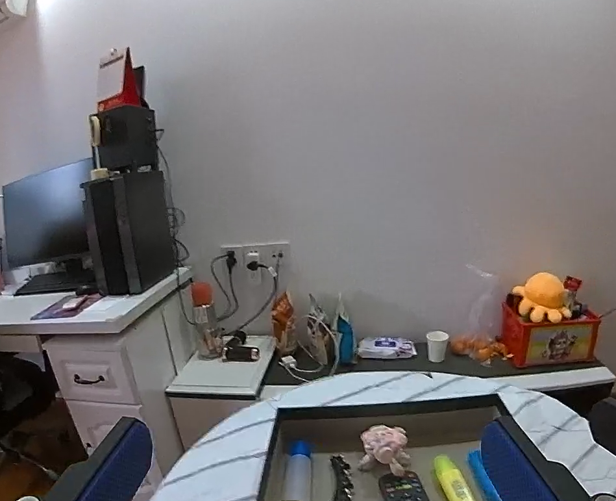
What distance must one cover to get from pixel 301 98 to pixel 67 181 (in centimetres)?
89.2

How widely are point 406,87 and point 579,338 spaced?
3.335 feet

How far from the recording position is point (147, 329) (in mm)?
1082

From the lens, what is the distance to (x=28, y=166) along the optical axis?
4.747ft

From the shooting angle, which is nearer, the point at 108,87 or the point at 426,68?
the point at 108,87

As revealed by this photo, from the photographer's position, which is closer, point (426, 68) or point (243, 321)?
point (426, 68)

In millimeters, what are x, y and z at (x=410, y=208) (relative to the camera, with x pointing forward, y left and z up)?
(1314, -342, 144)

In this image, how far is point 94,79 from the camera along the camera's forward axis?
1.351m

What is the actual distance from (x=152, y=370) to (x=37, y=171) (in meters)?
1.084

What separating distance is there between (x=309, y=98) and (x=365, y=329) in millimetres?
829

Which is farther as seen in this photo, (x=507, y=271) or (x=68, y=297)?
(x=507, y=271)

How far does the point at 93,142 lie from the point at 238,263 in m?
0.657

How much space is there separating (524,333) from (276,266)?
86.7 centimetres

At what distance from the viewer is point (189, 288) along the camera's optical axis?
52.88 inches

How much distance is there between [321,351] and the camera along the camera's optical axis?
50.97 inches

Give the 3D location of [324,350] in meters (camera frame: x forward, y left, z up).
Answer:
(1.288, -0.053, -0.328)

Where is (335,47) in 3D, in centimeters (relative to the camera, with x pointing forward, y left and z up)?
(124.6, -8.9, 70.1)

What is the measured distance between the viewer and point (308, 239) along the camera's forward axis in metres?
1.378

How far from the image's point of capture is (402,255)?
4.408 feet

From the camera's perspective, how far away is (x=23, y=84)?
54.53 inches

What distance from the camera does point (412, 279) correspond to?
1353 mm
